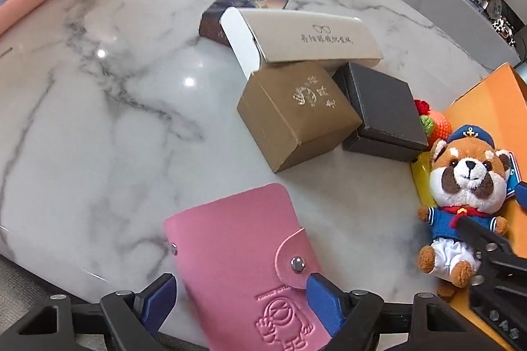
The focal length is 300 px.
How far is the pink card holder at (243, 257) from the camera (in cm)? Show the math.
Physical span ≈ 6.6 cm
Opposite edges: (191, 302), (317, 260)
Span in pixels = sqrt((317 - 191)^2 + (302 - 260)^2) = 133 px
Depth = focal length * physical span / span in pixels = 300 * 6.6 / 133 = 14.9 cm
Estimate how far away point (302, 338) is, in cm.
14.0
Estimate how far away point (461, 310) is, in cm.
18.2
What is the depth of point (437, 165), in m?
0.195
